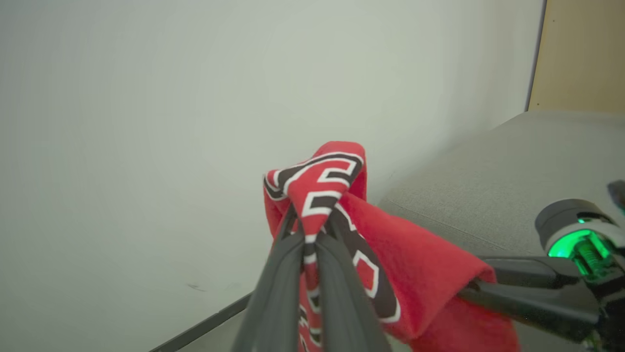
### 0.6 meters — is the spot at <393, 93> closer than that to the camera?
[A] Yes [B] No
[B] No

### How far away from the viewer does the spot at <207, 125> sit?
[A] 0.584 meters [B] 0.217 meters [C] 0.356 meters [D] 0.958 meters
[A] 0.584 meters

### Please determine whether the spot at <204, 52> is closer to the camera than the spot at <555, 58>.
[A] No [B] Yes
[B] Yes

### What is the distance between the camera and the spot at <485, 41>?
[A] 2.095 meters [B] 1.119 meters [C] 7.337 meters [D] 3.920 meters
[B] 1.119 meters

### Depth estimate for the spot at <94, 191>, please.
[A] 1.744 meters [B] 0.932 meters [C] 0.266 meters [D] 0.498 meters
[D] 0.498 meters

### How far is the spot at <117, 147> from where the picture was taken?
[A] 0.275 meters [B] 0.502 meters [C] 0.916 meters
[B] 0.502 meters

